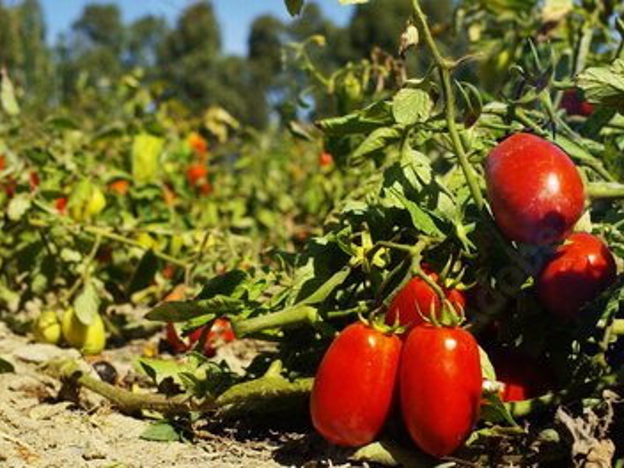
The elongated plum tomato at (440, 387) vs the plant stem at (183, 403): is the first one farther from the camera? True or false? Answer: false
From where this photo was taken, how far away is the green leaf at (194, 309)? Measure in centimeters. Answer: approx. 72.6 cm
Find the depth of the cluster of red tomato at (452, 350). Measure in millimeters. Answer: approx. 637 mm
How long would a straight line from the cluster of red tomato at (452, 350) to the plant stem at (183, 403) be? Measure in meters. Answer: approx. 0.201 m
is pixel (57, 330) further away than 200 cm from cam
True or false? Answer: false
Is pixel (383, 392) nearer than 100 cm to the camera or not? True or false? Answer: true
